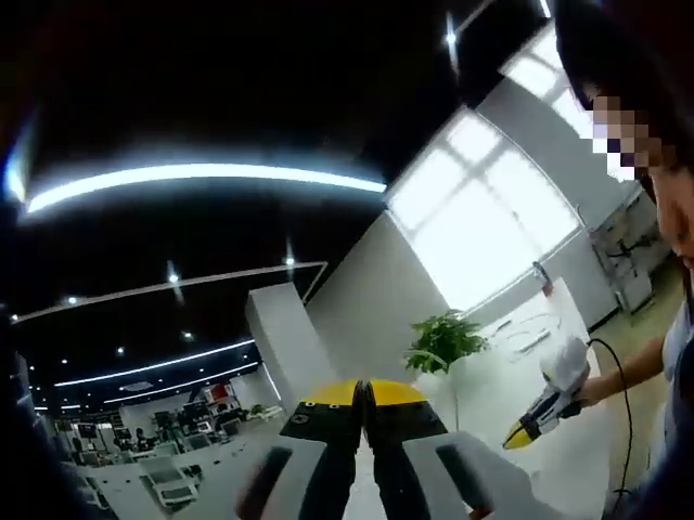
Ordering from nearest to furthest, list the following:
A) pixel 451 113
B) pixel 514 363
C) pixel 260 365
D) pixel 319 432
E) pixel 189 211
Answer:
1. pixel 319 432
2. pixel 514 363
3. pixel 189 211
4. pixel 451 113
5. pixel 260 365

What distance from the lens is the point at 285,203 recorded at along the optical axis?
2.350 meters

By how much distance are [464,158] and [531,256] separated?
1257 millimetres

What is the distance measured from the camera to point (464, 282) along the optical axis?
2.354 metres

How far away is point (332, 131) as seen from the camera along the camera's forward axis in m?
1.837

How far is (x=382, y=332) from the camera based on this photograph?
318.6cm

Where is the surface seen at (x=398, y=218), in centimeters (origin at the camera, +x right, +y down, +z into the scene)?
(49.3, -72.7, 281.6)

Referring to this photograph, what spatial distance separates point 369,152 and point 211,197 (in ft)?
5.572

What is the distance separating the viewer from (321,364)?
111.80 inches

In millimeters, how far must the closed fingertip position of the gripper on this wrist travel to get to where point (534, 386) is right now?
701

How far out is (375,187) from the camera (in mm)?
2441

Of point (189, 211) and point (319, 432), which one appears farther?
point (189, 211)

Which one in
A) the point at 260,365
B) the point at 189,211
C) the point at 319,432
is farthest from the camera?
the point at 260,365

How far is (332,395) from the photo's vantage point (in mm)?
94

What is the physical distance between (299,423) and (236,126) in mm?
2009

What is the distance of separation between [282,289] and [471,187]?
2.783 metres

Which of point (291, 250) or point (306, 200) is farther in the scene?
point (291, 250)

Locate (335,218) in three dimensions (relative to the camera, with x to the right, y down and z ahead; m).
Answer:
(-0.315, -0.757, 2.950)

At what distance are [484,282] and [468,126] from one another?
5.766ft

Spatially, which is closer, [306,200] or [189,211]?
[189,211]

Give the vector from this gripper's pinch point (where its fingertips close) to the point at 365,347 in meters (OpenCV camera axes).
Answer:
(0.103, 1.058, 3.324)

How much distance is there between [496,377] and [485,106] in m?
2.633

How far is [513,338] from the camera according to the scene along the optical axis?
40.34 inches

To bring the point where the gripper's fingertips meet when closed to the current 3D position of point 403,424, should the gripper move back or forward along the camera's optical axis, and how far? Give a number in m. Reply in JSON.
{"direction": "back", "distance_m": 0.055}

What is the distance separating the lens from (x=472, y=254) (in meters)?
2.251

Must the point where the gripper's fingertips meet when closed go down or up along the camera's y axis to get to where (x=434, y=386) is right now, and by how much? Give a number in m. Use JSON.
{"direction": "down", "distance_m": 0.587}

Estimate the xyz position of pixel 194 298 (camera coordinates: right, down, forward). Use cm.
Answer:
(-242.0, 33.2, 273.0)
